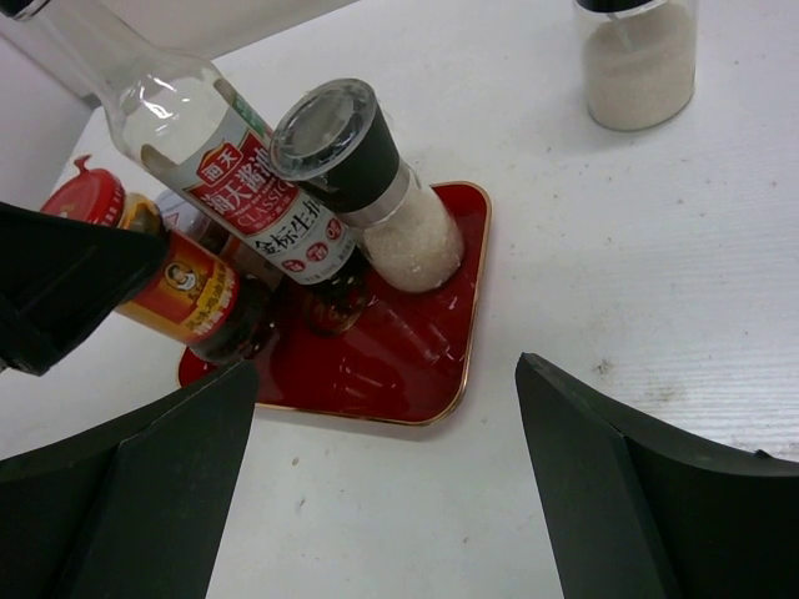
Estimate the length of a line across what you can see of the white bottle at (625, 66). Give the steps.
True span: about 6.3 cm
Opposite edges: (582, 66), (694, 66)
Span in the image = 694 - 582 = 112 px
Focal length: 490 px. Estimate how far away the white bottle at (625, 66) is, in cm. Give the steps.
Depth = focal length * true span / span in the image = 490 * 6.3 / 112 = 27.6 cm
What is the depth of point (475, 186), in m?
0.327
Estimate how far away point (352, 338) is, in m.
0.342
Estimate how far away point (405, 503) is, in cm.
27.9
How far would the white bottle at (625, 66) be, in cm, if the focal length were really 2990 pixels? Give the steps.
Depth = focal length * true span / span in the image = 2990 * 6.3 / 112 = 168.2 cm
